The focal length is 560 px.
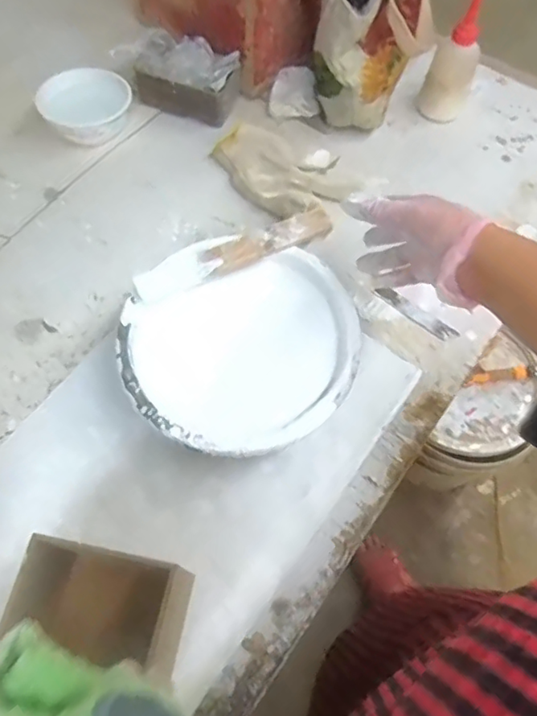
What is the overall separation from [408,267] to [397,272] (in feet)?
0.04

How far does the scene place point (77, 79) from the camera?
0.69 m

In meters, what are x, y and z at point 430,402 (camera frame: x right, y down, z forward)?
(0.169, 0.046, 0.580)

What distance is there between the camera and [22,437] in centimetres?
56.9

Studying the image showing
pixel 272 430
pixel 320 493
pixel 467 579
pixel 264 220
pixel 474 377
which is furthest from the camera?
pixel 467 579

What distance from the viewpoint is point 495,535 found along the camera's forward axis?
1.19 meters

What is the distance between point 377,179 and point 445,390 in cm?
30.8

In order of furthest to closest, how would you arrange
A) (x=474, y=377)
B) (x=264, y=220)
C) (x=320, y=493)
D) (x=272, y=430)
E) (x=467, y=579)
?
1. (x=467, y=579)
2. (x=474, y=377)
3. (x=264, y=220)
4. (x=320, y=493)
5. (x=272, y=430)

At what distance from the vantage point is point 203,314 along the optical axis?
1.736 feet

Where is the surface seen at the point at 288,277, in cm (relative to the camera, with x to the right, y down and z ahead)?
(1.9, -7.9, 55.0)

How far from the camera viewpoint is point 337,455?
0.55m

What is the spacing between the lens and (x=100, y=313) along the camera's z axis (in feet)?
2.06

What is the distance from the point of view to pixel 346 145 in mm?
750

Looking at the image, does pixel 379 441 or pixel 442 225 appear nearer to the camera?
pixel 442 225

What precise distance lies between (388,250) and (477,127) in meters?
0.37

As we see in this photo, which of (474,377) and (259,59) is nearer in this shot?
(259,59)

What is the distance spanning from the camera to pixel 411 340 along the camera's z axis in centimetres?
61.7

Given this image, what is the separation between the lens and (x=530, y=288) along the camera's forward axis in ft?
1.27

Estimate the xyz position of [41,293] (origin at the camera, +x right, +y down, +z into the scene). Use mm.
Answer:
(-260, -74, 638)

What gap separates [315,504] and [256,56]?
0.57 meters

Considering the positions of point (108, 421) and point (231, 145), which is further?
point (231, 145)

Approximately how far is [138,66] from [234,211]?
230mm

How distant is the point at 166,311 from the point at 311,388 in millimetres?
155
